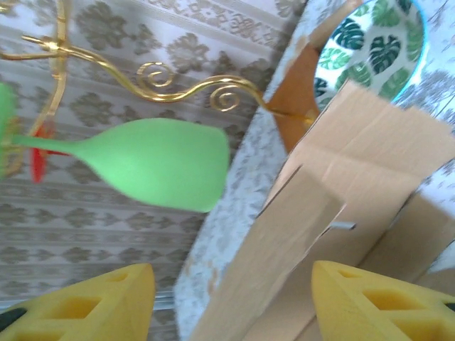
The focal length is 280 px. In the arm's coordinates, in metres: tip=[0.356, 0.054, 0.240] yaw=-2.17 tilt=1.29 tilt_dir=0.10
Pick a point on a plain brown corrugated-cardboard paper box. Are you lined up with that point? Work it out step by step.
Plain brown corrugated-cardboard paper box: pixel (372, 154)
Spot straight below the gripper: right of the image
Error right in the image ≈ -0.033 m
Error up in the image ≈ 0.084 m
Image right, in the arm's axes = (cos(yaw), sin(yaw)) = (cos(-2.17), sin(-2.17)) = (-0.564, -0.826)
Image up, in the arm's axes = (-sin(yaw), cos(yaw)) = (0.826, -0.564)
Move = error right * image right + error up * image up = -0.033 * (-0.564, -0.826) + 0.084 * (0.826, -0.564) = (0.088, -0.020) m
Goal = tip + move = (0.356, 0.054) + (0.088, -0.020) = (0.444, 0.034) m
Length of the move = sqrt(0.088^2 + (-0.020)^2) = 0.090 m
Lined up (within 0.02 m)? 0.090 >= 0.02, so no
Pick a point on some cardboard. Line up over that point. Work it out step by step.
Cardboard: pixel (283, 234)
Spot straight below the gripper: right of the image
Error right in the image ≈ -0.064 m
Error up in the image ≈ 0.028 m
Image right, in the arm's axes = (cos(yaw), sin(yaw)) = (cos(-2.17), sin(-2.17)) = (-0.564, -0.826)
Image up, in the arm's axes = (-sin(yaw), cos(yaw)) = (0.826, -0.564)
Move = error right * image right + error up * image up = -0.064 * (-0.564, -0.826) + 0.028 * (0.826, -0.564) = (0.059, 0.037) m
Goal = tip + move = (0.356, 0.054) + (0.059, 0.037) = (0.415, 0.091) m
Length of the move = sqrt(0.059^2 + 0.037^2) = 0.070 m
Lined up to begin with (within 0.02 m)? 0.070 >= 0.02, so no
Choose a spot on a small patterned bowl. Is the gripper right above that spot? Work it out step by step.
Small patterned bowl: pixel (377, 49)
Spot straight below the gripper: right of the image
Error right in the image ≈ -0.048 m
Error up in the image ≈ 0.229 m
Image right, in the arm's axes = (cos(yaw), sin(yaw)) = (cos(-2.17), sin(-2.17)) = (-0.564, -0.826)
Image up, in the arm's axes = (-sin(yaw), cos(yaw)) = (0.826, -0.564)
Move = error right * image right + error up * image up = -0.048 * (-0.564, -0.826) + 0.229 * (0.826, -0.564) = (0.216, -0.090) m
Goal = tip + move = (0.356, 0.054) + (0.216, -0.090) = (0.572, -0.036) m
Length of the move = sqrt(0.216^2 + (-0.090)^2) = 0.234 m
Lined up (within 0.02 m)? 0.234 >= 0.02, so no
